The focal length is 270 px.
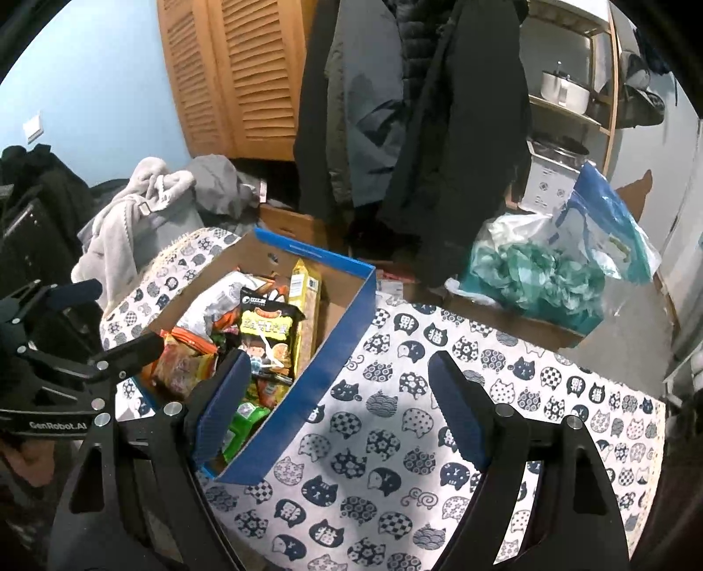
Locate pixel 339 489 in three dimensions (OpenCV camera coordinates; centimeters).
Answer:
(-0.1, 23.5, 24.6)

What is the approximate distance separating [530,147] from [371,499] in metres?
0.824

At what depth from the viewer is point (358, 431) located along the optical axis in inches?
11.65

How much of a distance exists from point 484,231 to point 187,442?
2.068 feet

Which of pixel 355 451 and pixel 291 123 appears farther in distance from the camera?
pixel 291 123

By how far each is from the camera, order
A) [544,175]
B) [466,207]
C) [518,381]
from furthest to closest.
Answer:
[544,175], [466,207], [518,381]

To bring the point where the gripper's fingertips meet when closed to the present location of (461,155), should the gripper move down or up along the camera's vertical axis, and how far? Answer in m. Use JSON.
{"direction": "up", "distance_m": 0.257}

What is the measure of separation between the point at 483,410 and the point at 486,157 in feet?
1.468

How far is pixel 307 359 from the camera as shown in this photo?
13.00 inches

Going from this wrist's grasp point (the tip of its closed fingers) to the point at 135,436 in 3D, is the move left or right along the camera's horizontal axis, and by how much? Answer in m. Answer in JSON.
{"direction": "left", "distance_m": 0.065}

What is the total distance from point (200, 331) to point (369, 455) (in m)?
0.265

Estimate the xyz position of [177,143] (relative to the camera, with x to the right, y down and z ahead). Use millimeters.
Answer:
(-770, -664, 985)

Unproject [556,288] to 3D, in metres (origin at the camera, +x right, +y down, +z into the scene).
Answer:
(0.402, 0.007, 0.387)

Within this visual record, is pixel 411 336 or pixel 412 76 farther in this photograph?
pixel 412 76

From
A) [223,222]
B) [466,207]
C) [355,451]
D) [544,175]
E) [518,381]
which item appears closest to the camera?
[355,451]

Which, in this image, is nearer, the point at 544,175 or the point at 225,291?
the point at 225,291

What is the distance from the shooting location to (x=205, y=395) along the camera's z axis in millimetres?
80

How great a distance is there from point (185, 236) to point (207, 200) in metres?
0.259

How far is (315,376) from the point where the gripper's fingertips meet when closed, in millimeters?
175

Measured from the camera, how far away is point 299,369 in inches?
12.45

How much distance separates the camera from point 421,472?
260mm

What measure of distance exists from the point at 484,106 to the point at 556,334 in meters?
0.479

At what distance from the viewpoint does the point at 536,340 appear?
0.477 metres

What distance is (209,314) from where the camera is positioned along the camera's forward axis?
13.05 inches

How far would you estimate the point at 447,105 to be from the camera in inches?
17.67

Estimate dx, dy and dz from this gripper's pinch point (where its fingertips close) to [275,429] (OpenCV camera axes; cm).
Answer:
(-6.7, 11.2, 11.5)

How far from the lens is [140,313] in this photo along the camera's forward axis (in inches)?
18.88
